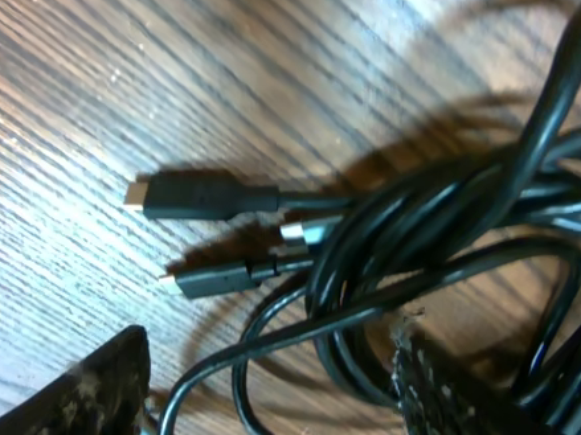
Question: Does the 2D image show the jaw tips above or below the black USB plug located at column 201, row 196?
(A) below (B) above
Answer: A

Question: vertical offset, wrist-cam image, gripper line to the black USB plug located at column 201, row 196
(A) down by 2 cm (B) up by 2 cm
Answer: B

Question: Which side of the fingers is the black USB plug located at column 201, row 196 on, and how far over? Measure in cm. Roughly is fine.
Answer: left by 2 cm

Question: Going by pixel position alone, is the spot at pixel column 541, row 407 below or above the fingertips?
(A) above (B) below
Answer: B

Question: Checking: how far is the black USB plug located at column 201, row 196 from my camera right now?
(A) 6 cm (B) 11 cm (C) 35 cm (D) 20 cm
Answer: B

